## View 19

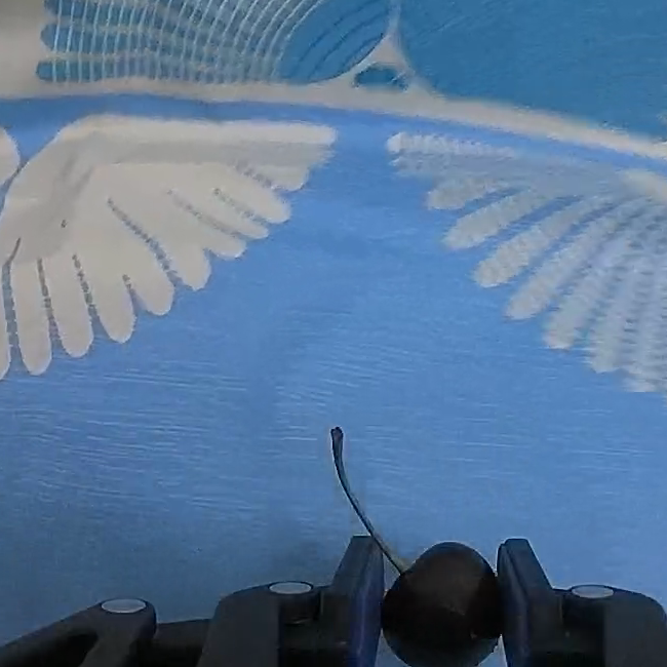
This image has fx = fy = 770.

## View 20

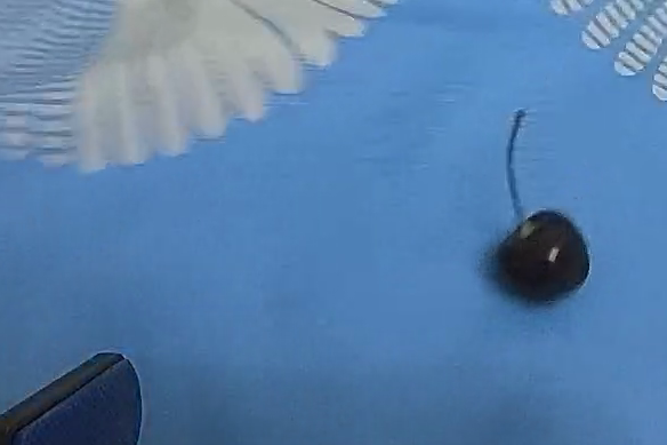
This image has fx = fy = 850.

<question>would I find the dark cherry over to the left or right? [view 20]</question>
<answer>right</answer>
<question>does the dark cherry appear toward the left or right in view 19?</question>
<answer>right</answer>
